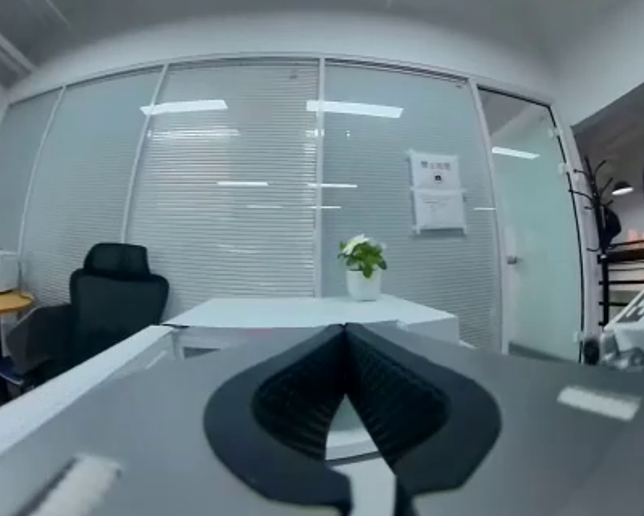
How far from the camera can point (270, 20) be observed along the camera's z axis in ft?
4.019

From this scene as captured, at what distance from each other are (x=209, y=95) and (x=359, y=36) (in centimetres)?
112.7

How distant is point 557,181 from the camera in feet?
4.508

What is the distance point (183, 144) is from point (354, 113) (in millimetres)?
1022

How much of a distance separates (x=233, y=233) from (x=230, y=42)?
1.322m

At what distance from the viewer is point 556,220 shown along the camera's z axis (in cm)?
137.1

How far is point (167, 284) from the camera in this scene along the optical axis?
1.141m

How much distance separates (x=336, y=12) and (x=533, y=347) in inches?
116.73

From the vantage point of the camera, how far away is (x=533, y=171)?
1.366 m

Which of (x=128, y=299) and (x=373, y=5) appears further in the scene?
(x=373, y=5)

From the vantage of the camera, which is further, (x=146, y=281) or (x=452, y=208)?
(x=452, y=208)

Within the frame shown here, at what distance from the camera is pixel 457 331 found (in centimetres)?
36.4

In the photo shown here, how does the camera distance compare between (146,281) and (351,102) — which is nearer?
(146,281)

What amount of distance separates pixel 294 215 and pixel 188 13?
189.5 cm

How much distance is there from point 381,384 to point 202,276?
4.197 ft

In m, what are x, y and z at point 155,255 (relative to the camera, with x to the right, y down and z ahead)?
(-0.883, 0.018, 1.193)

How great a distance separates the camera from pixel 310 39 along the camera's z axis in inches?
48.79

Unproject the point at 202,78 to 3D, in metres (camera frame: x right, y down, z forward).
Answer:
(-0.804, -1.104, 1.216)

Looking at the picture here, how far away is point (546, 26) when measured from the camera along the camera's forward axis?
1.131 m

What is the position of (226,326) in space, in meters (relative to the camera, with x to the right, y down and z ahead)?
(-0.138, 0.102, 0.351)

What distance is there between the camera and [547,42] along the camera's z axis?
1.221m
